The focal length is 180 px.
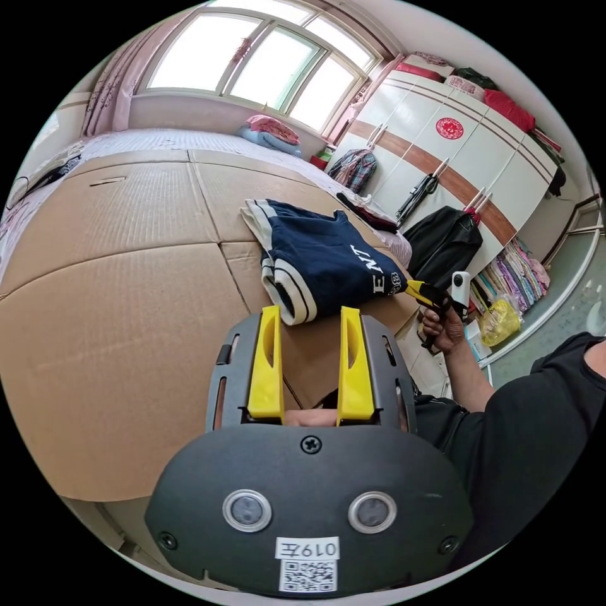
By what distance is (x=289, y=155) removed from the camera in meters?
1.744

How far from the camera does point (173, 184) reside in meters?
0.332

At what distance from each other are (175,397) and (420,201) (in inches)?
106.17

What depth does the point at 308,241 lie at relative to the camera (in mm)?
315

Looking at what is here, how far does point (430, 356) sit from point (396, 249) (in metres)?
1.625

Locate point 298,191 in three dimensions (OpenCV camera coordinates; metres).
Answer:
(-0.038, -0.526, 0.714)

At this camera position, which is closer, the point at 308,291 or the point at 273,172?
the point at 308,291

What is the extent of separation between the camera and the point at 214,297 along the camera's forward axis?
0.718 ft

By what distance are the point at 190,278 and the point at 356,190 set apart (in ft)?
9.071

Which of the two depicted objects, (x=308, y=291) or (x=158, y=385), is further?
(x=308, y=291)

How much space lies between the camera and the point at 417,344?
187.7 centimetres

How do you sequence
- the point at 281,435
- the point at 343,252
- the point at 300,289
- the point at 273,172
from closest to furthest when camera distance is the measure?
the point at 281,435 → the point at 300,289 → the point at 343,252 → the point at 273,172

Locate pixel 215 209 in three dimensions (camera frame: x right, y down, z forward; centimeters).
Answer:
(-20.8, -22.2, 33.8)

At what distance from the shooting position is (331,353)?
0.855ft

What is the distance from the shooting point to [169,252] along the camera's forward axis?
219 millimetres

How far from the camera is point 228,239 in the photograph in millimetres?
300

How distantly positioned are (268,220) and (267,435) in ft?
1.090

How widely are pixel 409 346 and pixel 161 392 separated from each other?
2144 millimetres

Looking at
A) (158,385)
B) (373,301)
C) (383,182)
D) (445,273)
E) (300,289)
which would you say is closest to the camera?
(158,385)

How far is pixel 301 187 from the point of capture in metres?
0.794

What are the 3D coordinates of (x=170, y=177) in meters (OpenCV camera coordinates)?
(-0.405, -0.382, 0.345)

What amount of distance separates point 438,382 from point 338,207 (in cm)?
215.7

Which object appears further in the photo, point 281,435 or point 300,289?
point 300,289
